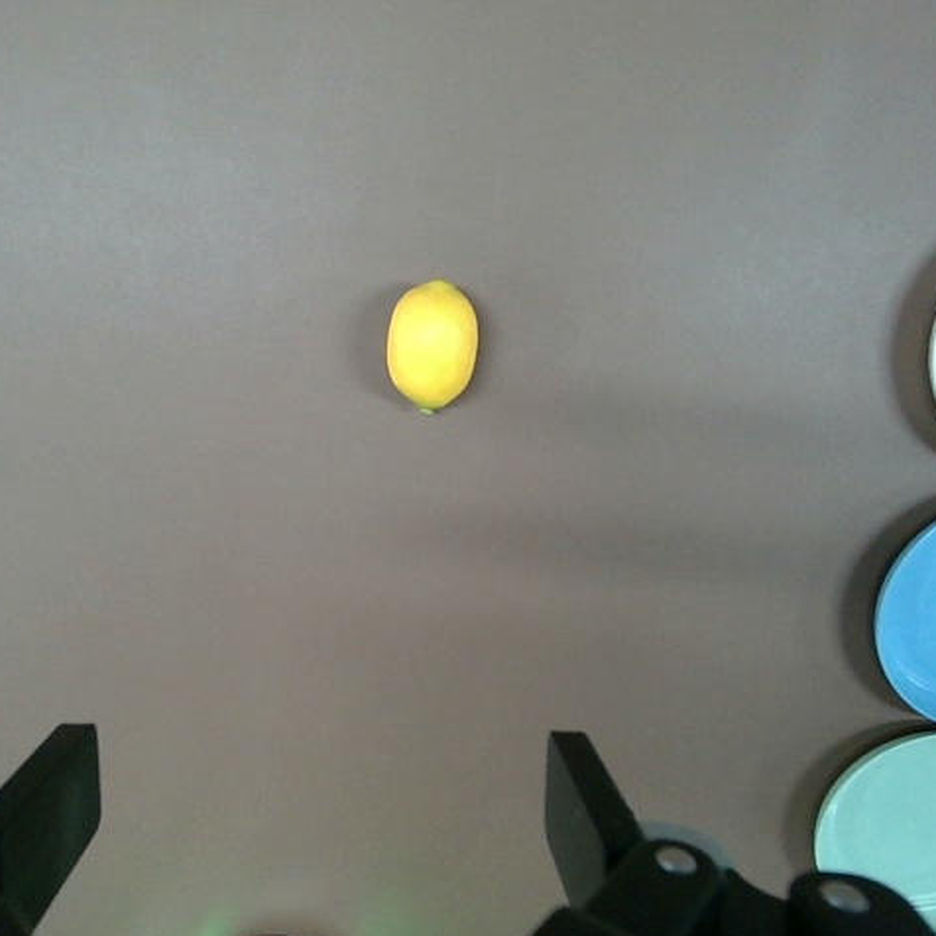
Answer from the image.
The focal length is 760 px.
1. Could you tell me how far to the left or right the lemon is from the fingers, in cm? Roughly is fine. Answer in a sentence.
The left-right offset of the lemon with respect to the end effector is 5 centimetres to the right.
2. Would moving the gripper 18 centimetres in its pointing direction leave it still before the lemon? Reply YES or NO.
YES
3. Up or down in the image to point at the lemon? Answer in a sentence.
To face the lemon head-on, the arm should shift in its camera frame up.
